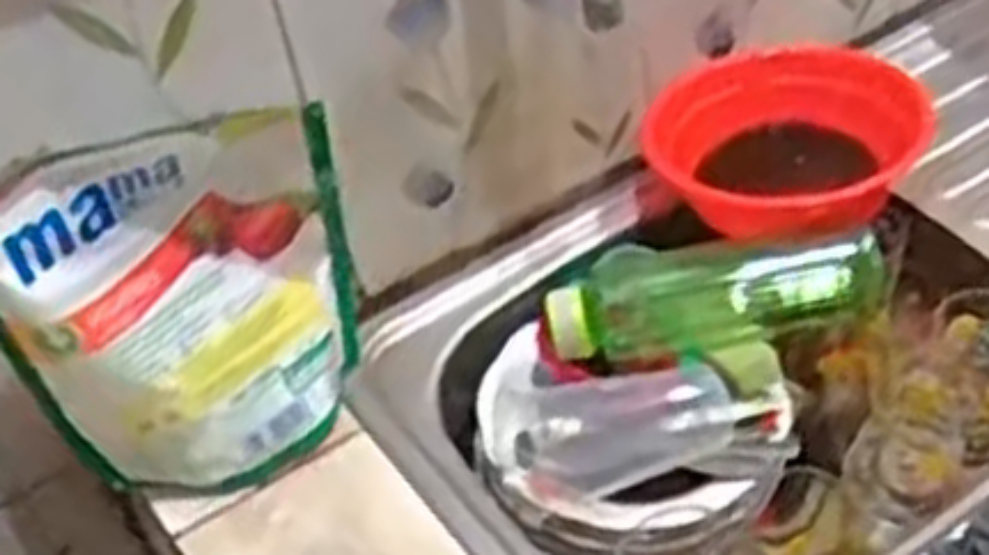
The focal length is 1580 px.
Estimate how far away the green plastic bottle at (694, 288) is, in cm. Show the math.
Edge pixels: (543, 309), (885, 284)
Physical size: about 22.8 cm
Size in the image = sqrt((885 - 543)^2 + (309 - 284)^2) = 343 px
Depth = focal length * physical size / size in the image = 1580 * 22.8 / 343 = 105.0 cm
